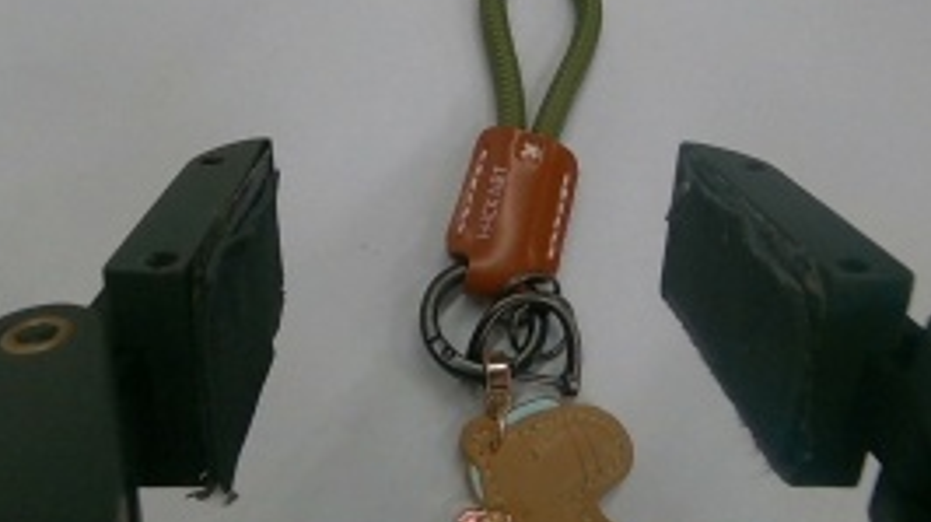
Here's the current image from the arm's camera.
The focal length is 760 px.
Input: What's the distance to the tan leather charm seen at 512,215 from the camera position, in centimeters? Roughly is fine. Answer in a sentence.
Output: The distance between the lens and the tan leather charm seen at 512,215 is 17 cm.
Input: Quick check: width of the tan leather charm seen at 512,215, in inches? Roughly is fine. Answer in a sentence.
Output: The tan leather charm seen at 512,215 is roughly 1 in across.
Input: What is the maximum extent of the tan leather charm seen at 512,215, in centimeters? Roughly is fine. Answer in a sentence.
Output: Measured end to end, the tan leather charm seen at 512,215 is approximately 4 cm.
